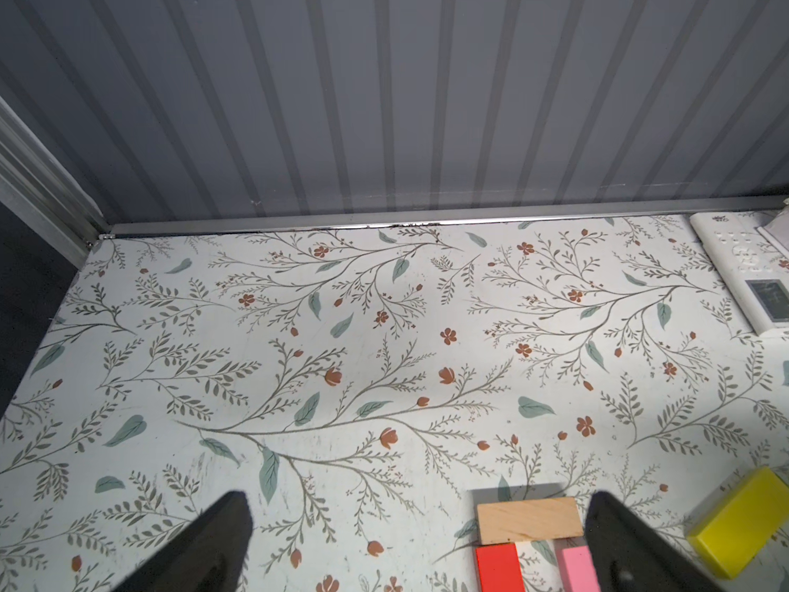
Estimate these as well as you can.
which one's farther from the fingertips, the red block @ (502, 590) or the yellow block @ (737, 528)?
the yellow block
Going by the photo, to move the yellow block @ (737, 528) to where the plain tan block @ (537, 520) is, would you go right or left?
left
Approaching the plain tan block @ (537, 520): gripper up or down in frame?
down
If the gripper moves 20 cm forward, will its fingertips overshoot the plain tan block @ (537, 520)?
yes
